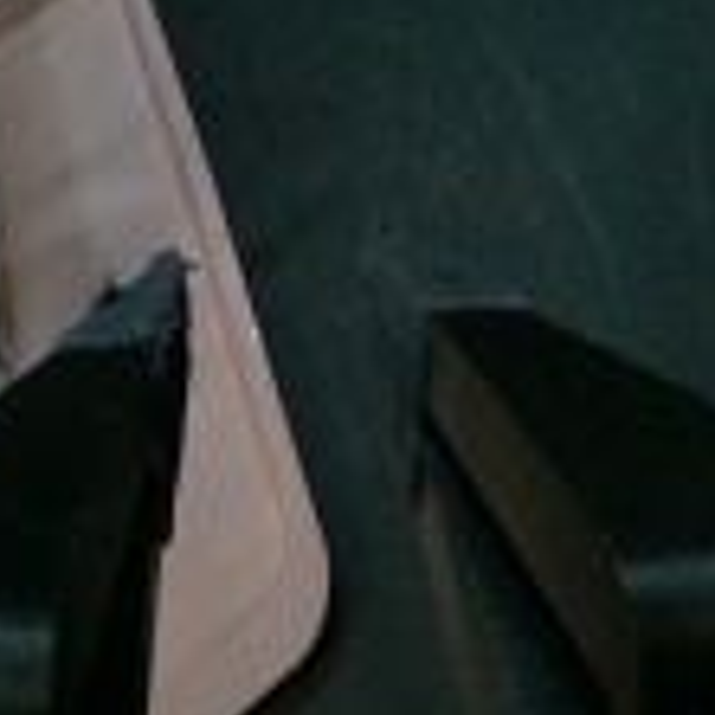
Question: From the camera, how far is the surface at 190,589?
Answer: roughly 28.0cm

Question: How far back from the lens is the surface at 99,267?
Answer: roughly 31.0cm

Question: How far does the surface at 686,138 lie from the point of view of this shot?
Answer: roughly 27.0cm

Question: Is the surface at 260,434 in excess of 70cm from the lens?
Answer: nope

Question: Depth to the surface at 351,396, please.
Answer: roughly 28.2cm

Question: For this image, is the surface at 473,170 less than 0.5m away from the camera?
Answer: yep

